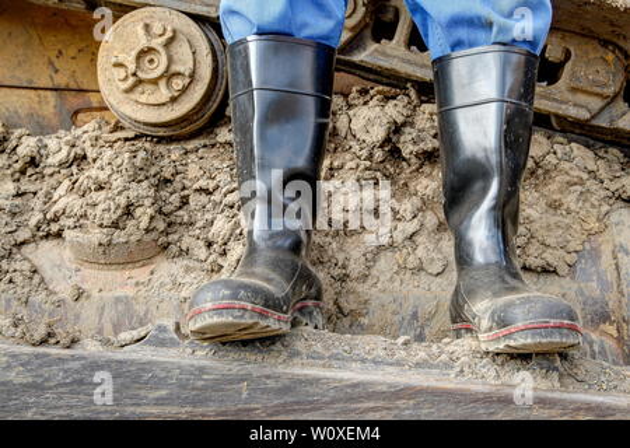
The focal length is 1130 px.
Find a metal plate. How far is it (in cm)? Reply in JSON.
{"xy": [161, 72], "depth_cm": 172.1}
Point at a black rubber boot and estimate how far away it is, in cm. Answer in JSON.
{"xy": [493, 199], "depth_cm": 146.4}
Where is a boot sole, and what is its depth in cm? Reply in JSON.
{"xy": [248, 321], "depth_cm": 132.7}
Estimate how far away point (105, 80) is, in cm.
175.8
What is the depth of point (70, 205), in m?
1.781
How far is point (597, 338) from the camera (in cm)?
170.9
